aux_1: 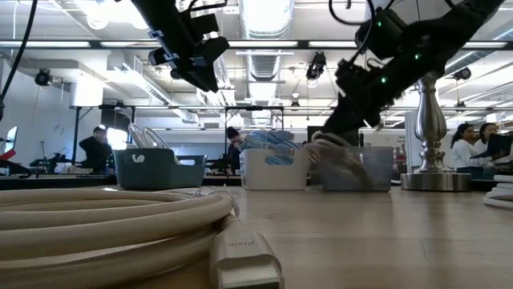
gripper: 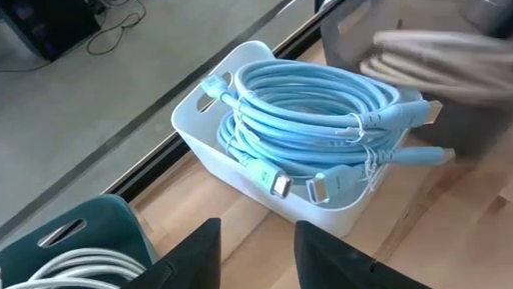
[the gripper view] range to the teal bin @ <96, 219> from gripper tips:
24 cm
